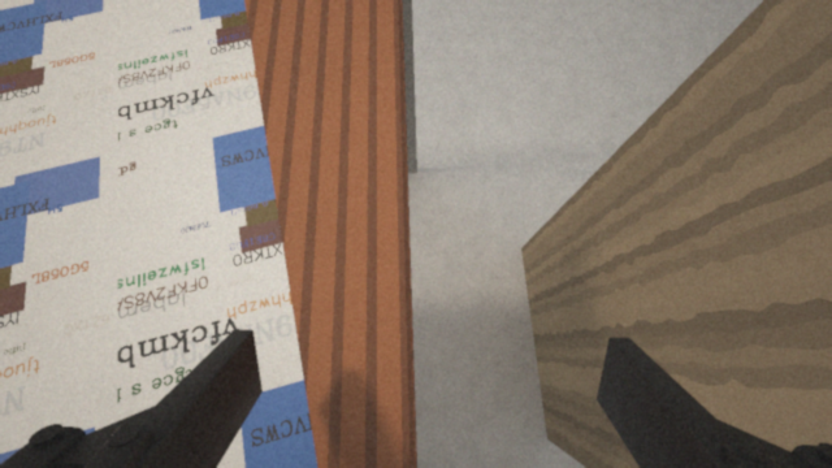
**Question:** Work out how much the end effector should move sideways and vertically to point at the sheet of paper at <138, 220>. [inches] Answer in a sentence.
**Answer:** In the plane at right angles to the fingers, the tool must move to align with the sheet of paper by 5.3 inches left and 1.2 inches up.

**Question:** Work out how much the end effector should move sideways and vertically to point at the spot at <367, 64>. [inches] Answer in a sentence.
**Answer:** In the plane at right angles to the fingers, the tool must move to align with the spot at <367, 64> by 1.3 inches left and 4.1 inches up.

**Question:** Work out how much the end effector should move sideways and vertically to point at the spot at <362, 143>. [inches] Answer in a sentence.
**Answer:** In the plane at right angles to the fingers, the tool must move to align with the spot at <362, 143> by 1.3 inches left and 2.5 inches up.

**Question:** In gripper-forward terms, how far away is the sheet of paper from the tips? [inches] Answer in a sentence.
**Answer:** In the gripper's forward direction, the gap from the tips to the sheet of paper measures 2.5 inches.

